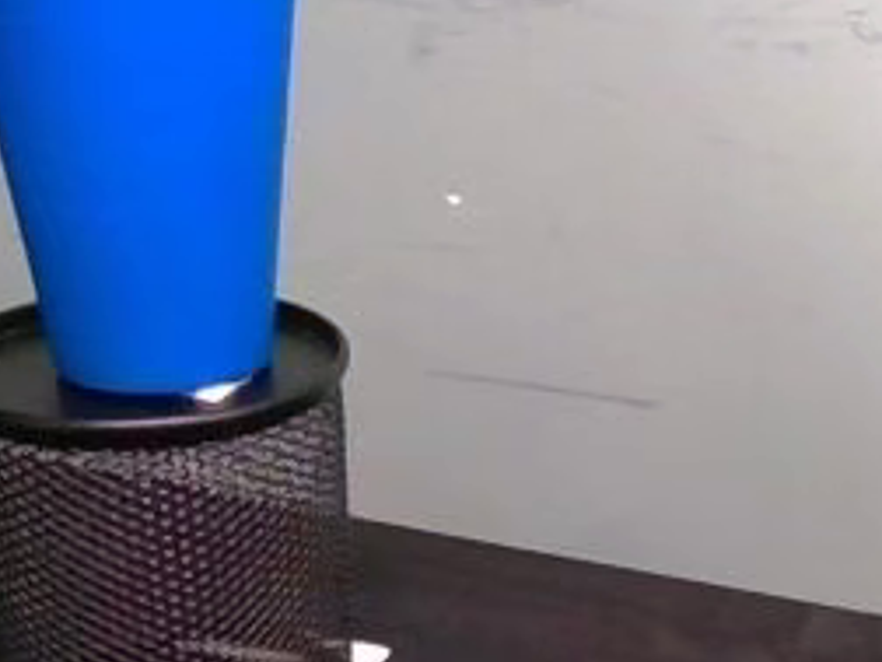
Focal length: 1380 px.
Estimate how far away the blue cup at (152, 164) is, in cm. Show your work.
Physical span ~ 5.0 cm
Endpoints: (5, 164), (281, 164)
Span in the image = 281 - 5 = 276 px
Depth = focal length * physical span / span in the image = 1380 * 5.0 / 276 = 25.0 cm
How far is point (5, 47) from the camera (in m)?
0.241
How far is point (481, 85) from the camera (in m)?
0.653
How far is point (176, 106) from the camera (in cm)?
24.5
